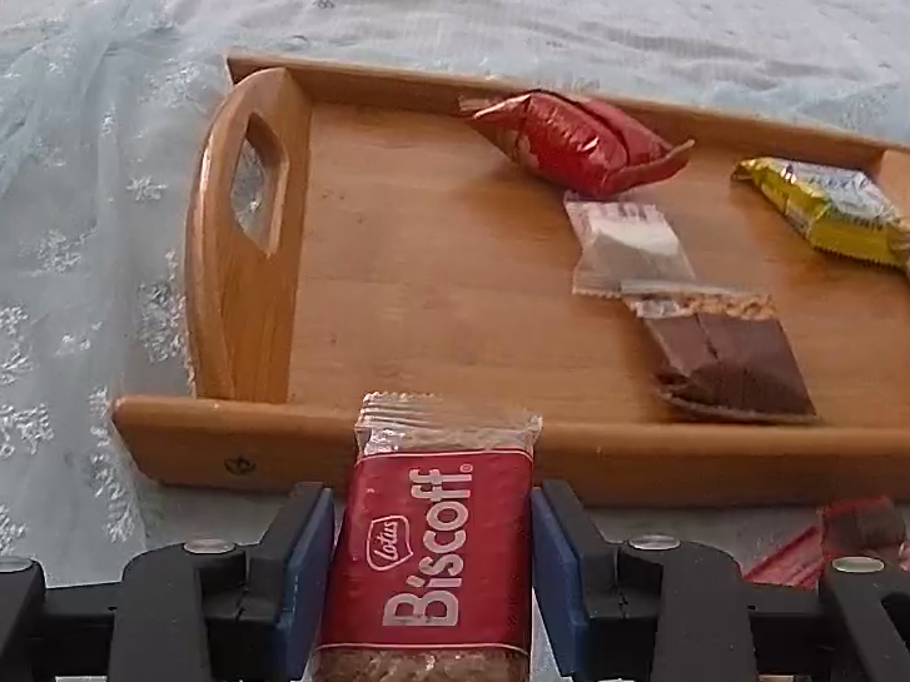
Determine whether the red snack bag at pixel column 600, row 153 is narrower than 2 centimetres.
No

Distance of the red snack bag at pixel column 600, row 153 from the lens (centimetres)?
Around 36.5 centimetres

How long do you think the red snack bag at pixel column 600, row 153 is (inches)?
Around 3.1 inches

